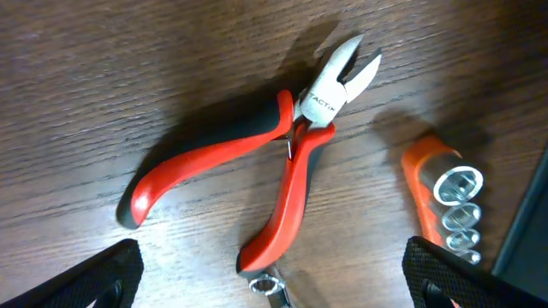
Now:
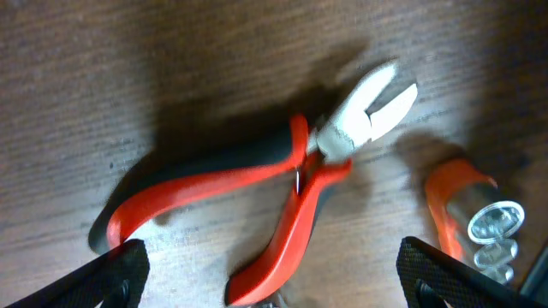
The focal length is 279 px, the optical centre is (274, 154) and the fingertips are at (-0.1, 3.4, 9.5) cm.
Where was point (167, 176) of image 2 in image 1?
[178, 151]
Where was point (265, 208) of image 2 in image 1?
[262, 181]
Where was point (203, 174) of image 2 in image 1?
[208, 146]
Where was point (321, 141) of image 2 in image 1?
[305, 110]
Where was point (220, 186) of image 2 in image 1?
[222, 156]
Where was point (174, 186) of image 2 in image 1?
[184, 159]
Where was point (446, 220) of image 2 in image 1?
[420, 190]
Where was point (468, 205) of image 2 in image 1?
[435, 172]
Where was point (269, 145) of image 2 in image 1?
[261, 117]
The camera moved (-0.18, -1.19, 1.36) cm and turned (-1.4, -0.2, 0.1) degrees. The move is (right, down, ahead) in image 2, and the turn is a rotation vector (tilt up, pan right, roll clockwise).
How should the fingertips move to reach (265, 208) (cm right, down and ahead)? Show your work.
In image 1: (262, 181)
Lens distortion: small
With the camera's turn undone = (262, 181) rotated by (1.4, 0.2, -0.1) degrees = (263, 174)
Parallax in y = 174 - 208 = -34 px
Pixels from centre = 174 - 154 = 20 px
Depth = (focal length * move down - pixels from centre * move ahead) / parallax = (279 * (-1.19) - 20 * 1.36) / (-34) = (-332.01 - 27.2) / (-34) = -359.21 / (-34) = 10.6 cm
Right of the camera = (x - centre x) * depth / focal length = (265 - 274) * 10.6 / 279 = -0.3 cm
Down from the camera = (y - centre y) * depth / focal length = (208 - 154) * 10.6 / 279 = 2.1 cm
Offset = (right, down, depth) - fingertips = (-0.3, 2.1, 10.6) - (-0.1, 3.4, 9.5) = (-0.2, -1.3, 1.1) cm
Between the fingers? no
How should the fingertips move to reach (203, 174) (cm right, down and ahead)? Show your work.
In image 1: (208, 146)
Lens distortion: small
With the camera's turn undone = (208, 146) rotated by (1.4, 0.2, -0.1) degrees = (209, 139)
Parallax in y = 139 - 174 = -35 px
Pixels from centre = 139 - 154 = -15 px
Depth = (focal length * move down - pixels from centre * move ahead) / parallax = (279 * (-1.19) - (-15) * 1.36) / (-35) = (-332.01 - (-20.4)) / (-35) = -311.61 / (-35) = 8.9 cm
Right of the camera = (x - centre x) * depth / focal length = (203 - 274) * 8.9 / 279 = -2.3 cm
Down from the camera = (y - centre y) * depth / focal length = (174 - 154) * 8.9 / 279 = 0.6 cm
Offset = (right, down, depth) - fingertips = (-2.3, 0.6, 8.9) - (-0.1, 3.4, 9.5) = (-2.2, -2.8, -0.6) cm
Between the fingers? no
